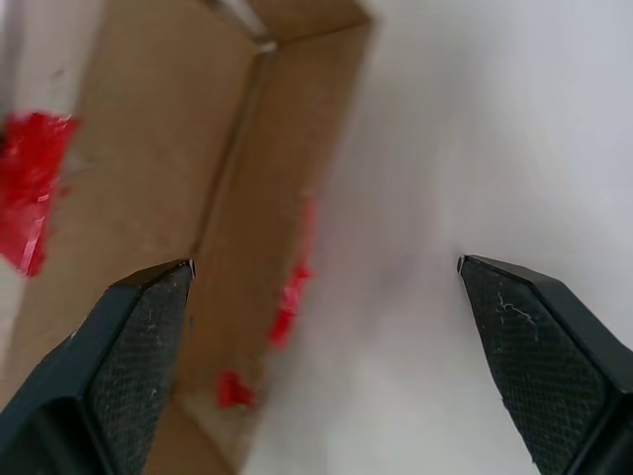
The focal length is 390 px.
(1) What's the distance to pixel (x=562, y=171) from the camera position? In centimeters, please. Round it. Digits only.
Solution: 10
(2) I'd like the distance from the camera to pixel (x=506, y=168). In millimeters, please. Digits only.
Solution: 110
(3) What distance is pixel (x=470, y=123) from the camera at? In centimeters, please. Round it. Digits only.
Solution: 12
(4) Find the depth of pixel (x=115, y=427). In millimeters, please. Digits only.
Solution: 62
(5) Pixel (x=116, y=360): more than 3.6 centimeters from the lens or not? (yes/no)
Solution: yes
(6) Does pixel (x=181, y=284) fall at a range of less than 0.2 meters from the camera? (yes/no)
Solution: yes
